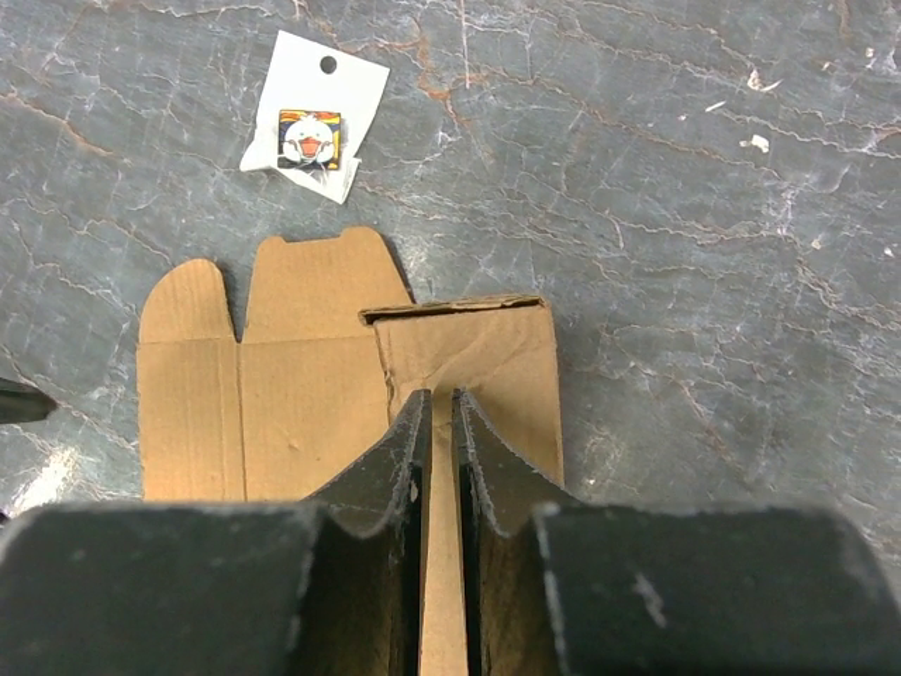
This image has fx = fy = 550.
<question>the small white tag at (x=299, y=83) how wide</question>
<answer>2.0 inches</answer>
